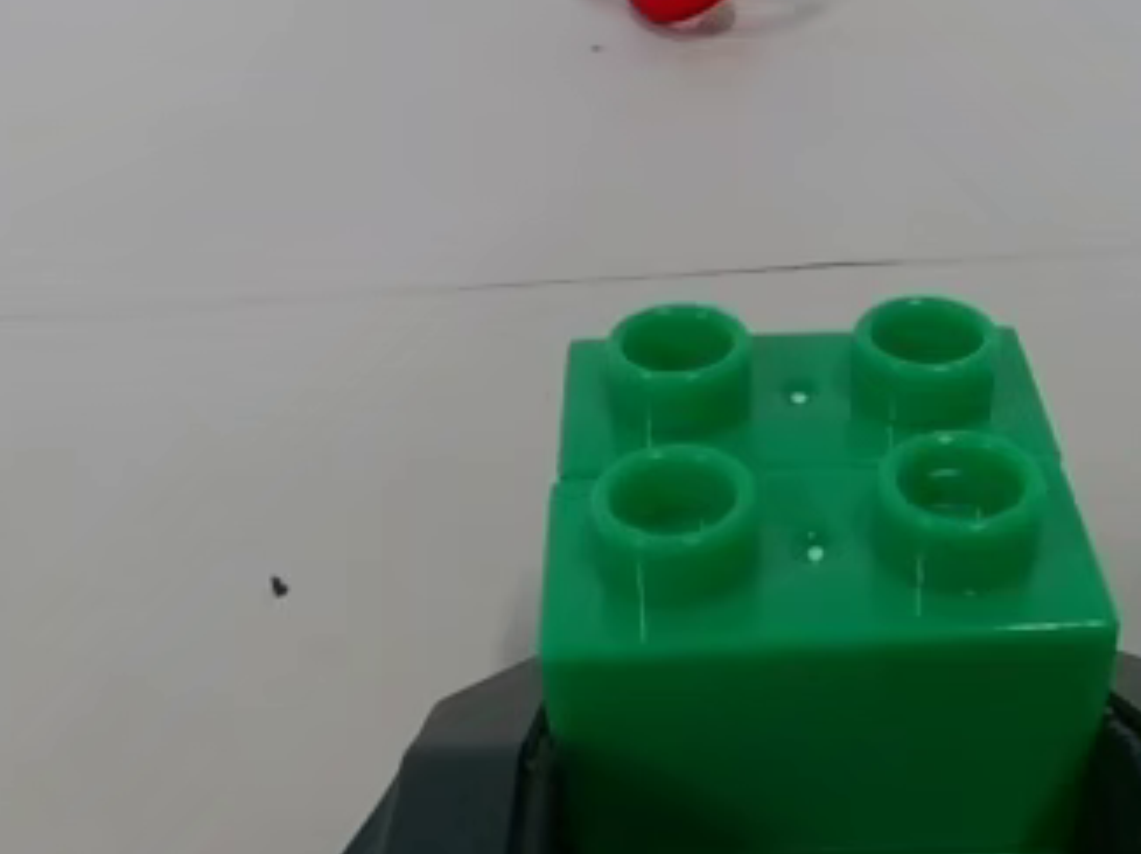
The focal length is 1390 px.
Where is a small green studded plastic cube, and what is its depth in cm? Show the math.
Location: (834, 624)
Endpoints: (547, 672), (1114, 649)
Size in the image = sqrt((1114 - 547)^2 + (672 - 649)^2) = 567 px
Real size: about 3.3 cm
Distance = focal length * real size / size in the image = 1390 * 3.3 / 567 = 8.1 cm
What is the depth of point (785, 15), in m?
0.25
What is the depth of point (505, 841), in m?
0.08
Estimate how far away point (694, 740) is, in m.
0.08
